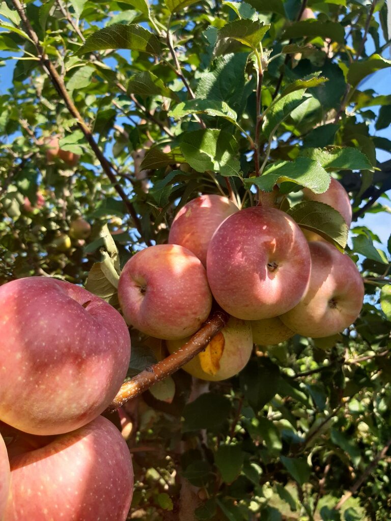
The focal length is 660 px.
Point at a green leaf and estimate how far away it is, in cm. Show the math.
Location: (293, 175)
Endpoints: (244, 180), (328, 174)
Size in pixels = sqrt((328 - 244)^2 + (180 - 174)^2) = 84 px
Actual size: about 5.8 cm
Distance = focal length * actual size / size in pixels = 660 * 5.8 / 84 = 45.6 cm
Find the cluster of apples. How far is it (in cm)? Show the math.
Location: (241, 281)
Endpoints: (118, 295), (356, 266)
Size in pixels = sqrt((356 - 118)^2 + (295 - 266)^2) = 240 px
Actual size: about 18.1 cm
Distance = focal length * actual size / size in pixels = 660 * 18.1 / 240 = 49.8 cm
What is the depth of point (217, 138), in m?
0.510
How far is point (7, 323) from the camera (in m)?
0.369
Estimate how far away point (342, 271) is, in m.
0.526
